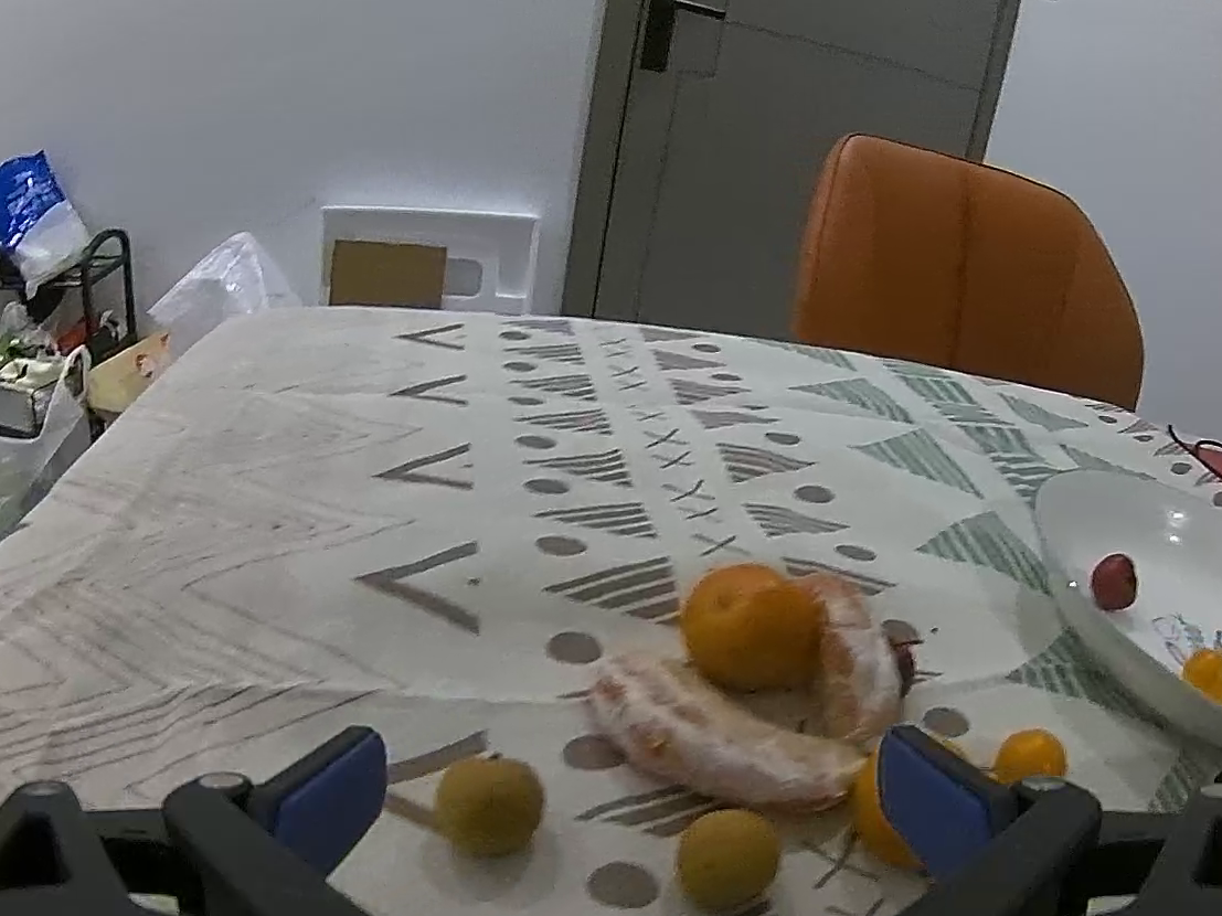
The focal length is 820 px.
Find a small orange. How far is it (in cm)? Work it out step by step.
Pixel: (752, 629)
Opposite edges: (681, 632), (822, 622)
Size in the image = √((822 - 681)² + (632 - 622)²) = 141 px
True size ≈ 4.4 cm
Distance from the camera = focal length × true size / size in the image = 820 × 4.4 / 141 = 25.6 cm
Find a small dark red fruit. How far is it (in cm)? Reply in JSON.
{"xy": [1114, 578], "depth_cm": 32.1}
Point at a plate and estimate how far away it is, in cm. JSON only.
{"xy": [1211, 584], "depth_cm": 35.6}
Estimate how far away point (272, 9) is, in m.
1.265
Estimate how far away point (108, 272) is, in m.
1.391
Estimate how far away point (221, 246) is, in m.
1.383
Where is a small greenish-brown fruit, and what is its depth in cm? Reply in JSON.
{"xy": [488, 798], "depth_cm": 19.0}
